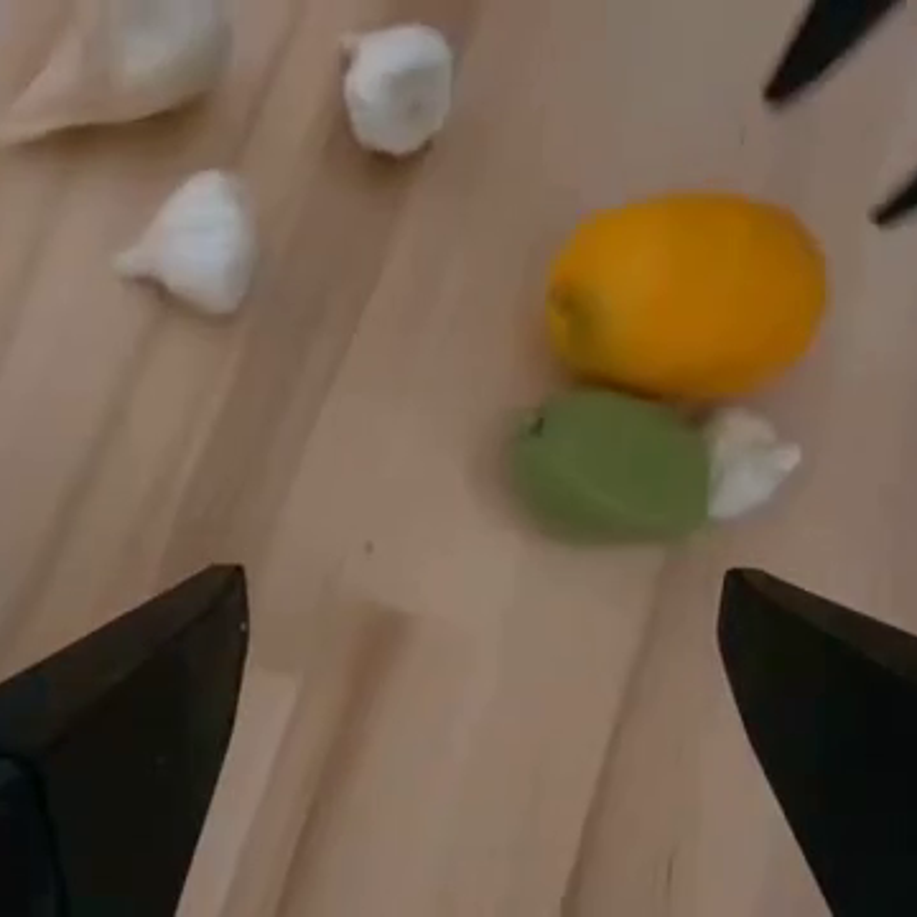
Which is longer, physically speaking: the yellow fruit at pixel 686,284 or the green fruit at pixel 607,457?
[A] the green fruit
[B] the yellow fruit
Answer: B
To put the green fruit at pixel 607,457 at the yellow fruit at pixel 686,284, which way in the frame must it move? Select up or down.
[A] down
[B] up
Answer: B
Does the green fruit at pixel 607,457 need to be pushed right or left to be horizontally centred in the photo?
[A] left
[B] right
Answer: A
